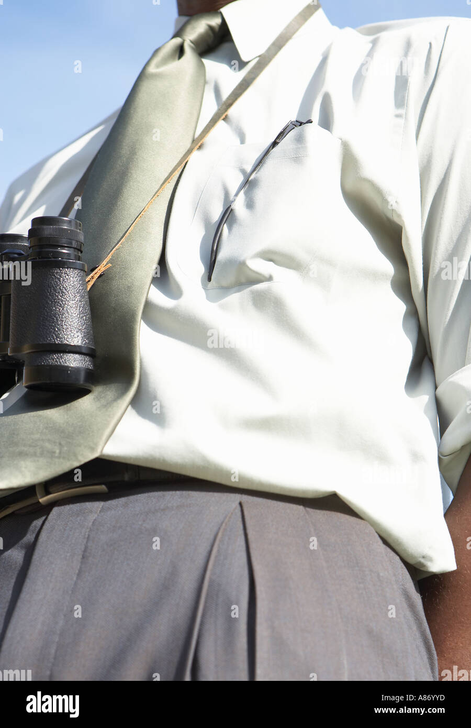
- Width of the shirt breast pocket greater than 0.04m? True or false?
= True.
- Please tell me the depth of the shirt breast pocket as seen from the camera. Measure in meters. Number only.
= 0.727
- Measure the width of the necktie knot from the image. Measure in meters. Number only.
= 0.045
- What's your best estimate of how long the shirt breast pocket is? Measure in meters. Number only.
= 0.134
- How far apart are the eyeglasses at x=244, y=184 and the necktie knot at x=204, y=31 in real space, point to point? Measure in meters. Number only.
= 0.200
